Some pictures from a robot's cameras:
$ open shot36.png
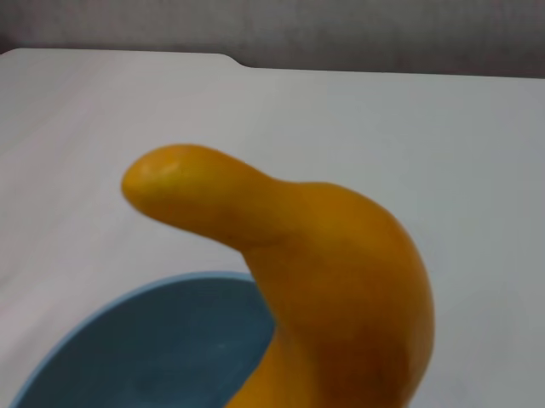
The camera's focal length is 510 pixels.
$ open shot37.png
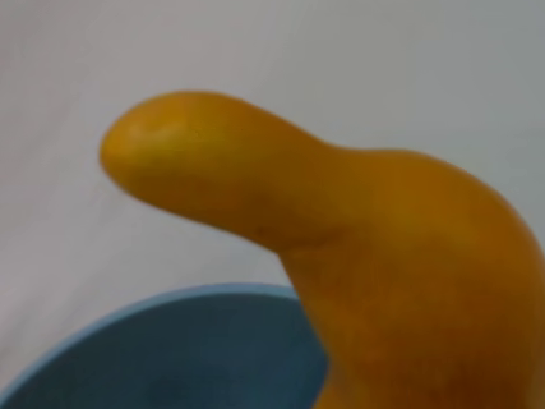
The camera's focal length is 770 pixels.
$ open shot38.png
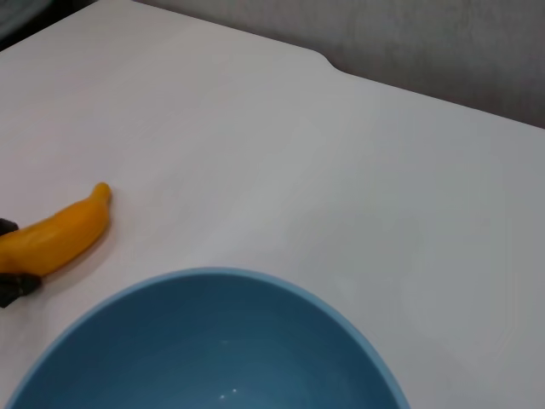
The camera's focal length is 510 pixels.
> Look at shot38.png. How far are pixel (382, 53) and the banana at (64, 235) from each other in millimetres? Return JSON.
{"estimate_mm": 375}
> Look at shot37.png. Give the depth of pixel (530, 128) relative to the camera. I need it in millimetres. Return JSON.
{"estimate_mm": 304}
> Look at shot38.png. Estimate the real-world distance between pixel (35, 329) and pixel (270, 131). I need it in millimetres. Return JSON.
{"estimate_mm": 268}
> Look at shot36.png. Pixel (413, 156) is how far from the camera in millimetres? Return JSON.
{"estimate_mm": 383}
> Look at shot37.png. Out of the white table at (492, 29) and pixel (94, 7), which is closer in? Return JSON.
{"estimate": "white table at (492, 29)"}
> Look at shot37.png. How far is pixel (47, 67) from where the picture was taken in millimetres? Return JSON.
{"estimate_mm": 463}
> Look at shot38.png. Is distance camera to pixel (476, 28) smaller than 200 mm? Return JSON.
{"estimate": false}
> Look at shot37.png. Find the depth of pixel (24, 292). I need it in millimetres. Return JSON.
{"estimate_mm": 347}
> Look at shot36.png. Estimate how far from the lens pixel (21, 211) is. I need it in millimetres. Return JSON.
{"estimate_mm": 457}
